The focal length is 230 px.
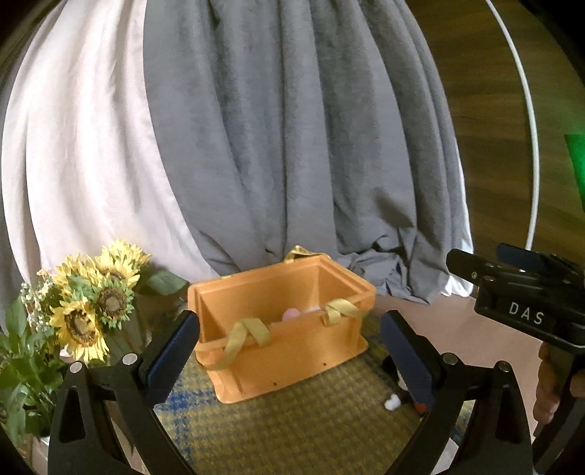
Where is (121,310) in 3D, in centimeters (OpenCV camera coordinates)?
(-22.1, 8.1, 22.4)

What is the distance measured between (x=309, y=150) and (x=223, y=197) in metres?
0.188

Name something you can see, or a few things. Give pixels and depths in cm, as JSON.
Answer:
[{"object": "mat", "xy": [293, 431], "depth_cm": 24.3}]

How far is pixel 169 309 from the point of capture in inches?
18.79

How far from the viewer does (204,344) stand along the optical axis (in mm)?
250

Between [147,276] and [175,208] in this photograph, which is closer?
[147,276]

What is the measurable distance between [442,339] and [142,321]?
1.939 feet

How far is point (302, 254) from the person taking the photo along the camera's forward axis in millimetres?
463

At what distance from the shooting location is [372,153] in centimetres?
42.5

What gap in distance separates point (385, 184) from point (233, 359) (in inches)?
17.30

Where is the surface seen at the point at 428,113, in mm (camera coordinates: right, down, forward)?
(287, -281, 339)

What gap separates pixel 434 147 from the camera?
14.35 inches

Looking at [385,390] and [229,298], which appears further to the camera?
[229,298]

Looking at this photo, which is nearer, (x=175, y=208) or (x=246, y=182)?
(x=246, y=182)

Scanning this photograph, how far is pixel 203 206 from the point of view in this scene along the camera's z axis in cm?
40.2

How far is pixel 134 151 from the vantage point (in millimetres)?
339

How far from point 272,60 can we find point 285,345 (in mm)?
527

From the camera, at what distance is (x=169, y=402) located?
0.279 meters
